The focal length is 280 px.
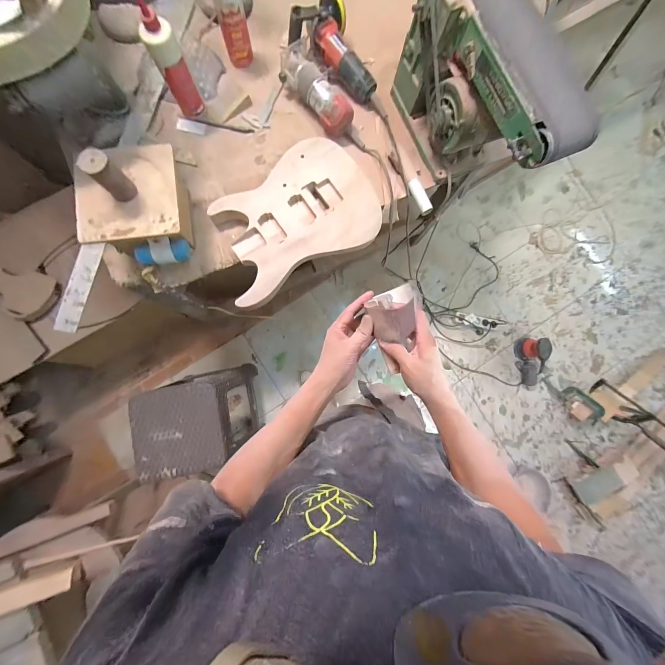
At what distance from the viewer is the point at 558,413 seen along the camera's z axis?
1.421 m

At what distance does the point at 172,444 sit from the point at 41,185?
46.63 inches

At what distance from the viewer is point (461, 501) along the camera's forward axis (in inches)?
10.44

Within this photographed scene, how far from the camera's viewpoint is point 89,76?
0.489 meters

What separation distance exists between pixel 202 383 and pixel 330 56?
0.990 m

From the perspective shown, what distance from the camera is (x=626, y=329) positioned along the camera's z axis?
1495 mm

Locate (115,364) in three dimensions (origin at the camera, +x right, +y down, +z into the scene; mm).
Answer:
(-945, 139, 1216)

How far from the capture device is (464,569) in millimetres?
189

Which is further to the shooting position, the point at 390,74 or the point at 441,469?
the point at 390,74

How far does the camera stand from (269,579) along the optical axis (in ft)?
0.586

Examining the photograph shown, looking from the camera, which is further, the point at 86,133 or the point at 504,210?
the point at 504,210

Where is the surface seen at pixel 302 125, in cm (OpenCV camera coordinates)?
(-8.1, -55.8, 75.5)

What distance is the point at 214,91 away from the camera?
73.7 centimetres

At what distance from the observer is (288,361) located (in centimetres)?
135.9

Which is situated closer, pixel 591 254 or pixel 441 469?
pixel 441 469

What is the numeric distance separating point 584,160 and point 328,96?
1.781m

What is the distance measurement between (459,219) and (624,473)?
1377 mm

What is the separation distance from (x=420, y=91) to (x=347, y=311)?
2.022 feet

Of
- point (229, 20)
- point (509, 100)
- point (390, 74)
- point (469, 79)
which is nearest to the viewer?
point (509, 100)

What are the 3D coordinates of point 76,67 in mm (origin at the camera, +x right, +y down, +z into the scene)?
(-432, -446, 471)

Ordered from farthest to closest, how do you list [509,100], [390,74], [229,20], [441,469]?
[390,74]
[229,20]
[509,100]
[441,469]

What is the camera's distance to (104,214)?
22.62 inches

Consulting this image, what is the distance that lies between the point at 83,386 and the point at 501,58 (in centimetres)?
170.1
